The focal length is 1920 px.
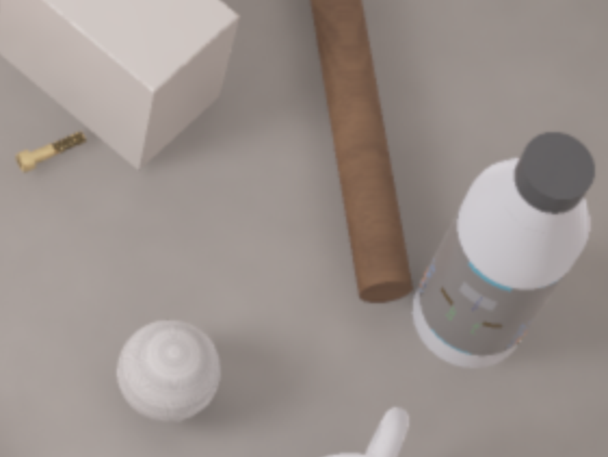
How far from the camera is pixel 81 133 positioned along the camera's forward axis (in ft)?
2.90

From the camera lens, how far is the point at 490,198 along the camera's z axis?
30.53 inches

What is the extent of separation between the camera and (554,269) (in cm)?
78.1

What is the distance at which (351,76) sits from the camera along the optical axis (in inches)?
35.39
